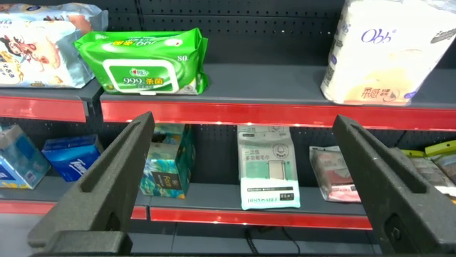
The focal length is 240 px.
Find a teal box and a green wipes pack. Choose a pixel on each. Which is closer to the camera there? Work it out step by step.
Teal box: pixel (169, 160), depth ≈ 58.1 cm
Green wipes pack: pixel (144, 63), depth ≈ 36.8 cm
Compare the depths: 36.8 < 58.1
Closer: green wipes pack
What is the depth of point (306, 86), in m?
0.462
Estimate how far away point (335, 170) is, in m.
0.754
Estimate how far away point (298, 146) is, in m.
0.846
